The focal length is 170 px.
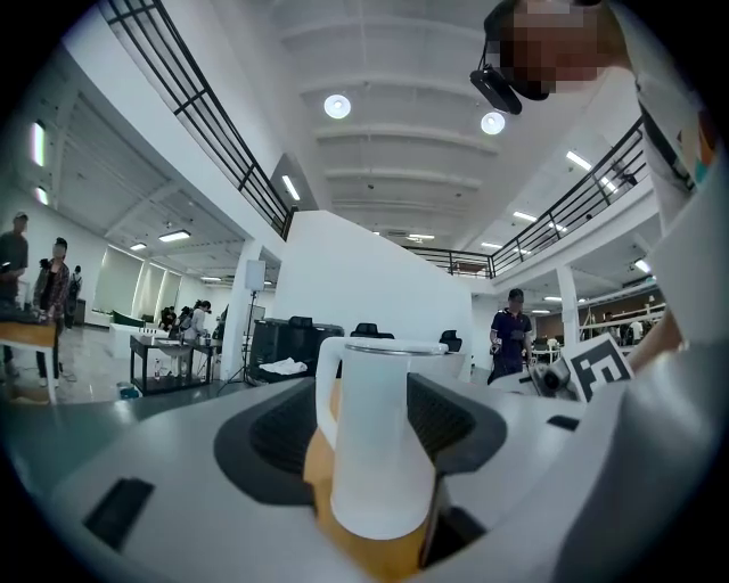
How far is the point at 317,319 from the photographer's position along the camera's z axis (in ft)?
10.563

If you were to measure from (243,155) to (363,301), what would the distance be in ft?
11.319

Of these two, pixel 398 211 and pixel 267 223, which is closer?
pixel 267 223

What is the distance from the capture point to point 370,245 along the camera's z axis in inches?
139.08

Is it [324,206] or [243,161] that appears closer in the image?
[243,161]

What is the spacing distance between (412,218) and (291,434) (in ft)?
27.864

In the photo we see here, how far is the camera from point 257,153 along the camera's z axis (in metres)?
2.493

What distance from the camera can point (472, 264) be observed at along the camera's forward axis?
17.349 ft

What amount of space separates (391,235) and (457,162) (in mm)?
4718

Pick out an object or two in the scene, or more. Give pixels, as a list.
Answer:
- kettle (377,445)

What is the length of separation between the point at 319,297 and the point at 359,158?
16.114 ft

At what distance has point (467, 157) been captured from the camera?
4150 mm

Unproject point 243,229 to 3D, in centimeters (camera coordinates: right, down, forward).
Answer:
(-192.6, -102.8, 234.3)

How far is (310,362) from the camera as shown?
207.7 cm

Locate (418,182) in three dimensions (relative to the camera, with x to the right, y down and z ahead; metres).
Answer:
(2.026, -4.068, 5.521)

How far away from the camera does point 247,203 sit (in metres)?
2.295

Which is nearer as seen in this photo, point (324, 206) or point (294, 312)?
point (294, 312)

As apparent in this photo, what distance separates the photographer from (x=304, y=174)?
4151 millimetres
